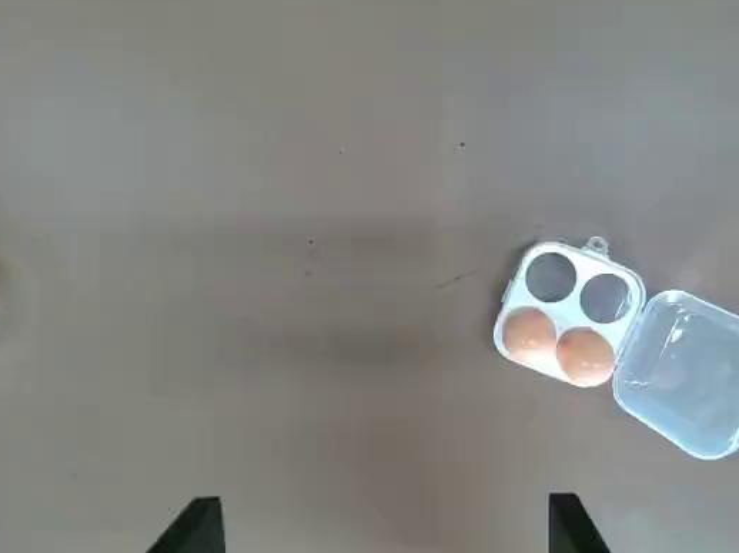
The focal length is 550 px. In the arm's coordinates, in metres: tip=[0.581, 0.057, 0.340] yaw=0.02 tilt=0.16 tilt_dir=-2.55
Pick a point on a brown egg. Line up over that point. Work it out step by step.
Brown egg: pixel (585, 352)
Spot straight below the gripper: (463, 291)
Offset right in the picture ≈ 0.095 m
Offset up in the picture ≈ -0.035 m
Picture right, in the arm's axes = (cos(yaw), sin(yaw)) = (cos(0.02), sin(0.02)) = (1.000, 0.020)
Picture up, in the arm's axes = (-sin(yaw), cos(yaw)) = (-0.020, 1.000)
Move = offset right × picture right + offset up × picture up = 0.095 × (1.000, 0.020) + (-0.035) × (-0.020, 1.000) = (0.096, -0.033) m
Target = tip + move = (0.581, 0.057) + (0.096, -0.033) = (0.677, 0.024) m
Length of the move = √(0.096² + (-0.033)²) = 0.102 m
Lined up before the move (within 0.02 m)? 0.102 ≥ 0.02, so no
